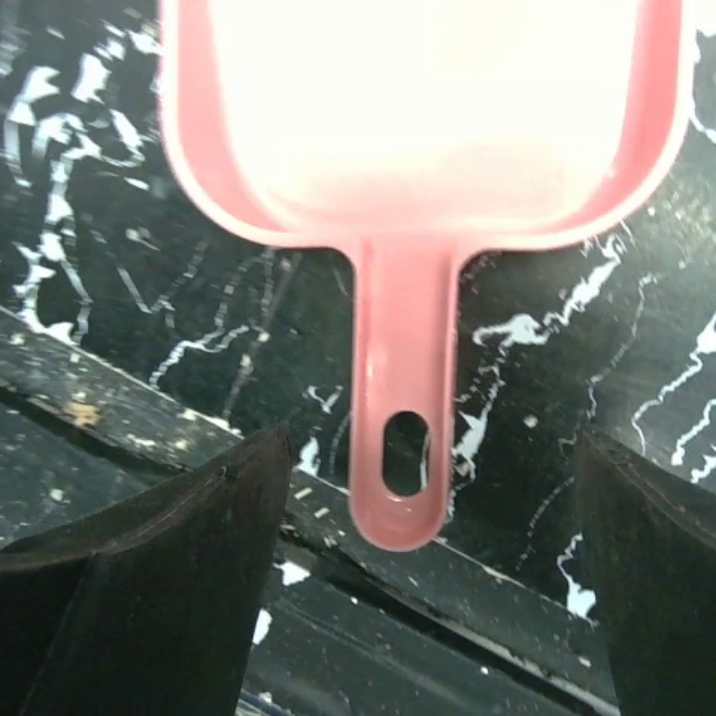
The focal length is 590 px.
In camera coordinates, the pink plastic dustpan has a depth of 17.8cm.
